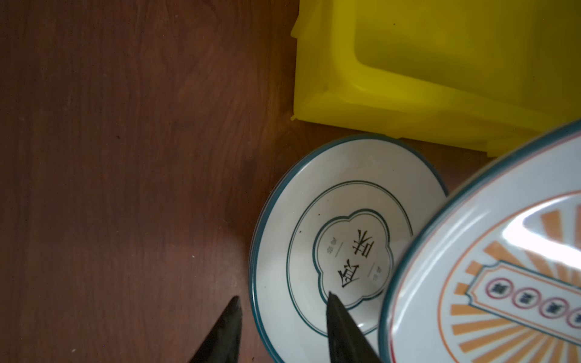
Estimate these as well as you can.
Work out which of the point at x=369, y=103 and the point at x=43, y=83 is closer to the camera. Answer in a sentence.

It's the point at x=369, y=103.

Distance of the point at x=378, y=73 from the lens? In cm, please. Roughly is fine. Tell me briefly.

Somewhere near 10 centimeters.

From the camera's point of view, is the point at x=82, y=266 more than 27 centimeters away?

No

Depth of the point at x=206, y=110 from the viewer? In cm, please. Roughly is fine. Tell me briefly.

Looks like 17 centimeters.

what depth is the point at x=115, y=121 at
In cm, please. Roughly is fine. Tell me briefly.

Looks like 15 centimeters.

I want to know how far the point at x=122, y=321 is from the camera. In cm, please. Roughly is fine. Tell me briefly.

Roughly 15 centimeters from the viewpoint.

